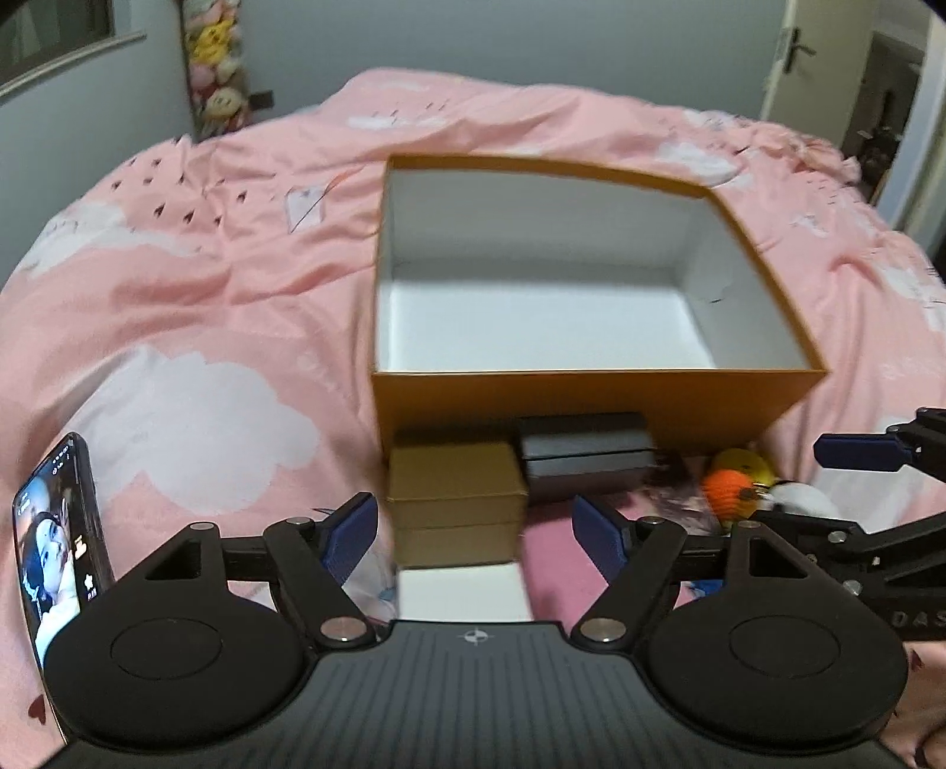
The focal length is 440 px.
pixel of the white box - (462,592)
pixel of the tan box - (455,478)
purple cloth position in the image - No purple cloth in view
